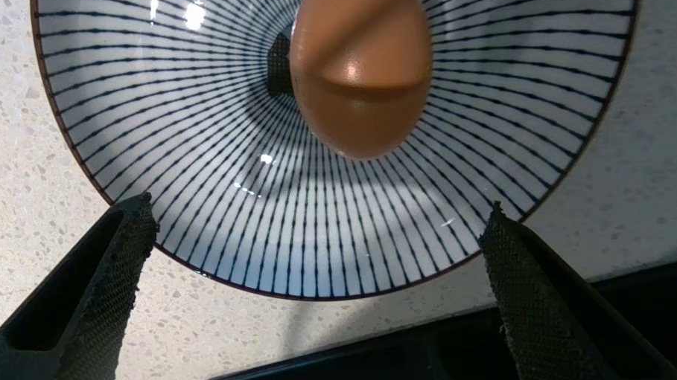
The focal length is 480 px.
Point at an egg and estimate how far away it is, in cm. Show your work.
Location: (361, 66)
Endpoints: (290, 68), (431, 68)
Apparent size = 431 − 290 = 141 px
Actual size ≈ 4.1 cm
Depth = focal length × actual size / apparent size = 480 × 4.1 / 141 = 14.0 cm
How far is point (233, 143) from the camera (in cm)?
18.9
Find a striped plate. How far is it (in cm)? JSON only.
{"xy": [153, 111], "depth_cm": 18.2}
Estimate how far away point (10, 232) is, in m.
0.229
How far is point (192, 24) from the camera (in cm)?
16.6
